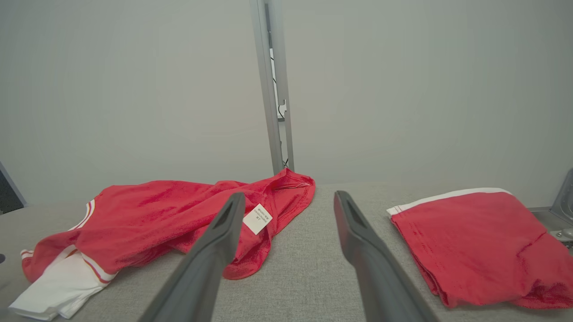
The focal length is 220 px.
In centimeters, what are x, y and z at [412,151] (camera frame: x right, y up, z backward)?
(39.0, 8.7, -68.3)

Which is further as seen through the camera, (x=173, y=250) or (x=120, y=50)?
(x=120, y=50)

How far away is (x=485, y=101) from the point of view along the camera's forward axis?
60.8 centimetres

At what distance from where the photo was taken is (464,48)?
0.555 m

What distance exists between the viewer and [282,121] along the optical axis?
2.205ft

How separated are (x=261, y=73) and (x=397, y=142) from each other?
0.453 m

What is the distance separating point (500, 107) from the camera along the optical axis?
24.06 inches

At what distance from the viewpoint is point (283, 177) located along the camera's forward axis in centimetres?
41.6

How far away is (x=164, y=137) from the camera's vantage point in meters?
0.679

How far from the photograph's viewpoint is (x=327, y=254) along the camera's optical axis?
25.5 cm

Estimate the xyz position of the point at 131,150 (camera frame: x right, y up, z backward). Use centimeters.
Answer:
(-49.6, 9.1, -69.7)

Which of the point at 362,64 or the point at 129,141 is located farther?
the point at 129,141

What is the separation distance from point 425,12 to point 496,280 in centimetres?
63.1

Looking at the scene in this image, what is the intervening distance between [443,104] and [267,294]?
0.698m

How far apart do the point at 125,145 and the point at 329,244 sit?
2.387 feet

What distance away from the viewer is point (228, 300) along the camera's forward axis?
0.693ft

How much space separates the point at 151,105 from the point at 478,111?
949 mm

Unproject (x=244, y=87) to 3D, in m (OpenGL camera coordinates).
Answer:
(-0.121, 0.259, -0.621)

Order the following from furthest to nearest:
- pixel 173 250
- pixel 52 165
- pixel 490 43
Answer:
pixel 52 165, pixel 490 43, pixel 173 250

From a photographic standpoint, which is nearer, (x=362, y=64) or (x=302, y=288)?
(x=302, y=288)

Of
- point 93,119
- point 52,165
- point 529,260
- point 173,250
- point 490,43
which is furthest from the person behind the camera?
point 52,165

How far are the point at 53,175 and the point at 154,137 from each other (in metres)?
0.414

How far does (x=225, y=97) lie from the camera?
0.631 metres
